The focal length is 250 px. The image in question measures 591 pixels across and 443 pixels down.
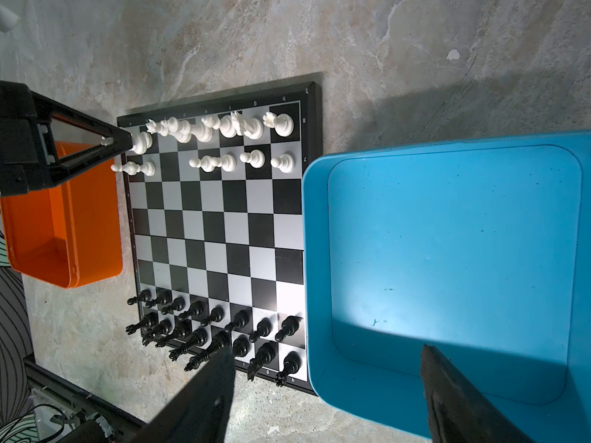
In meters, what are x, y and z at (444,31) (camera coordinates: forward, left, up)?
(0.174, -0.113, 0.135)

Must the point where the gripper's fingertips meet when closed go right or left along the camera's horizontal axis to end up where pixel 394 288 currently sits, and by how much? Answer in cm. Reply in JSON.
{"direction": "right", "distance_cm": 7.8}

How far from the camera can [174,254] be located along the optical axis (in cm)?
33.1

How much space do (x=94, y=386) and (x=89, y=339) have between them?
0.088 meters

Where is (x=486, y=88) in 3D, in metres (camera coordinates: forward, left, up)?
(0.166, -0.140, 0.091)

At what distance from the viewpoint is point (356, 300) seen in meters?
0.234

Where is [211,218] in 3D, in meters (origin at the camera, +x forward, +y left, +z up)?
(0.292, 0.091, 0.003)

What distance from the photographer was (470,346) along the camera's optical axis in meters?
0.190

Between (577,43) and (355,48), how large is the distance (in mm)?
151

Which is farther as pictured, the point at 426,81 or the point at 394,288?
the point at 394,288

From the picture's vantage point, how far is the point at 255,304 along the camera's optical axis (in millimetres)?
277

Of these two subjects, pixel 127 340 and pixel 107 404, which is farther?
pixel 107 404

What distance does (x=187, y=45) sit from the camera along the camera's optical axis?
0.982 feet

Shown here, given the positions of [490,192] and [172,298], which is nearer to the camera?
[490,192]

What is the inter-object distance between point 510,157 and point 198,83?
315 millimetres

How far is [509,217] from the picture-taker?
166 millimetres

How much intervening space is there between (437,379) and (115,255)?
0.455m

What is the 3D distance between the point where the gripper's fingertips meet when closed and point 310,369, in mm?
123

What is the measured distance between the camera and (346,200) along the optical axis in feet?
0.741

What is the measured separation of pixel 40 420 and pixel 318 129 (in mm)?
840

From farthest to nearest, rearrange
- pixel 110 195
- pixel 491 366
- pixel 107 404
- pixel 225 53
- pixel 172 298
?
pixel 107 404 → pixel 110 195 → pixel 172 298 → pixel 225 53 → pixel 491 366

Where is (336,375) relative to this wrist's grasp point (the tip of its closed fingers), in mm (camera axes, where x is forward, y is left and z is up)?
(130, -27, -81)

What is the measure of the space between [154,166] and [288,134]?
189 millimetres

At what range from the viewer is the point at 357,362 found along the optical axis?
241 mm

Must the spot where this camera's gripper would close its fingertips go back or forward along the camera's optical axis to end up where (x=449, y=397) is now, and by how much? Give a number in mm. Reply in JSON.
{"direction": "back", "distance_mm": 32}

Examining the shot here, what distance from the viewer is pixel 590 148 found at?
126mm

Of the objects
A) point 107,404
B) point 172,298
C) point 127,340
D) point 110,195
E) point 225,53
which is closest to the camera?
point 225,53
